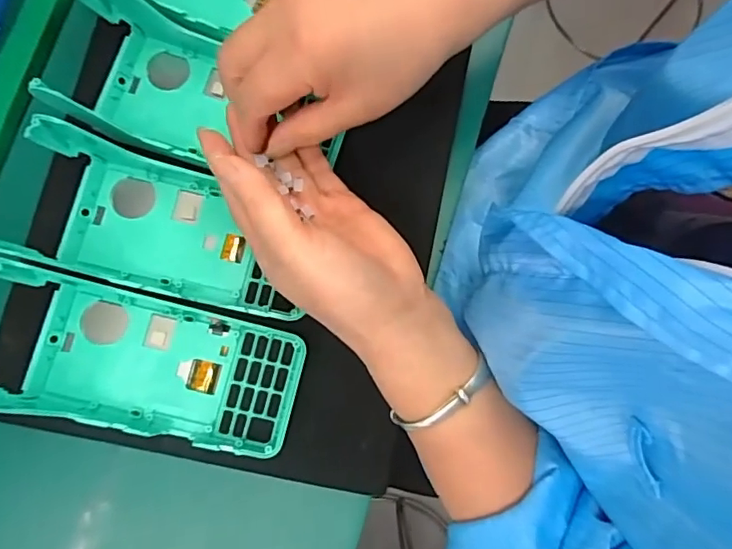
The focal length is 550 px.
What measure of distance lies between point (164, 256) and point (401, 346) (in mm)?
168

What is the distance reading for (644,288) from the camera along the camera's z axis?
17.4cm

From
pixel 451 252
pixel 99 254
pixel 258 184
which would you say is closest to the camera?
pixel 258 184

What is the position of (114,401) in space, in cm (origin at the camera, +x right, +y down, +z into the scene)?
(-14.9, 7.5, 33.1)

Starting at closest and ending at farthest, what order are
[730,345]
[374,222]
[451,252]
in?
[730,345], [374,222], [451,252]

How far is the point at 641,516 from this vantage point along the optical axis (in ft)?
0.800

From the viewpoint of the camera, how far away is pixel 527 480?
27.5 cm

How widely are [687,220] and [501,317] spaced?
0.096m

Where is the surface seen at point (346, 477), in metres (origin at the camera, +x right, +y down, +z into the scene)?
(-0.012, 0.122, 0.332)

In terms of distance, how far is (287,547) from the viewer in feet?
1.649

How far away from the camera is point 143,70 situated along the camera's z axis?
360 millimetres

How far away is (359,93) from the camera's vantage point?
26.8 centimetres

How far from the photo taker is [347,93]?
267 millimetres

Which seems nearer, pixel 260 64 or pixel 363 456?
pixel 260 64

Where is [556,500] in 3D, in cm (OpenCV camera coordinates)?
(9.4, 11.2, 26.8)

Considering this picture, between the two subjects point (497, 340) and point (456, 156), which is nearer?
point (497, 340)

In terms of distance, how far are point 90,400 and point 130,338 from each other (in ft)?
0.135

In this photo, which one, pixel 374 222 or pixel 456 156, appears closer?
pixel 374 222

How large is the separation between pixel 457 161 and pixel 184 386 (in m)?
0.229

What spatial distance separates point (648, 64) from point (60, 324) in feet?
1.463

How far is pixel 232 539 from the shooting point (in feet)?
1.626

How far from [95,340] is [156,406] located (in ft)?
0.181

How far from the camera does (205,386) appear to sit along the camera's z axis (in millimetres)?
336
